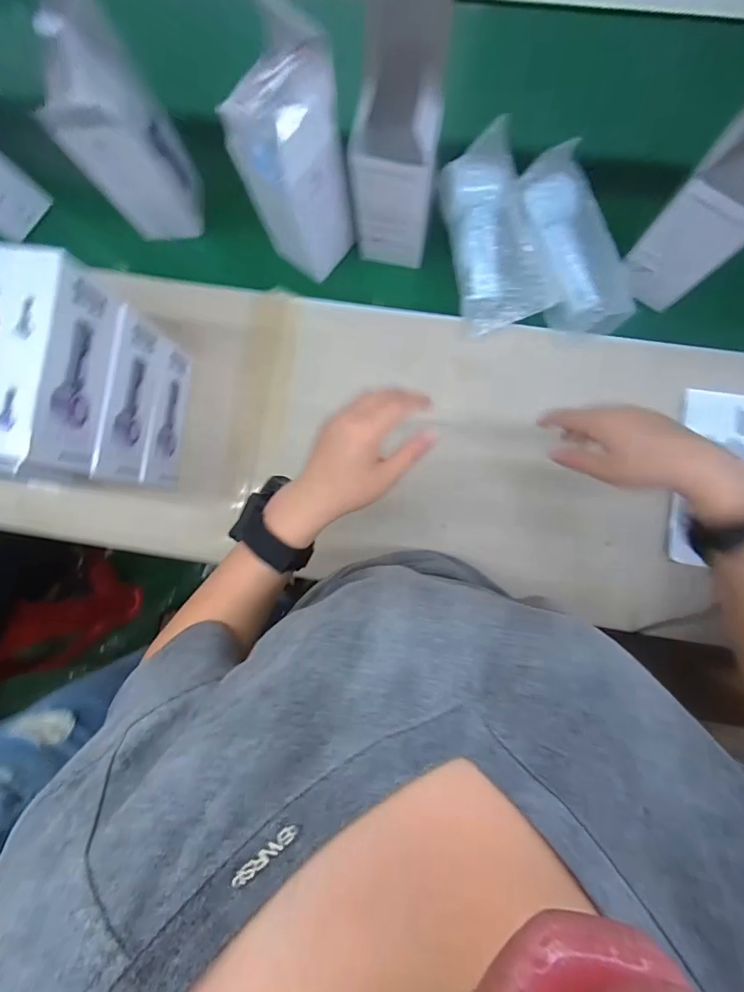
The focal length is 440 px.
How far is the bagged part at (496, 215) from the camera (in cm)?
49.8
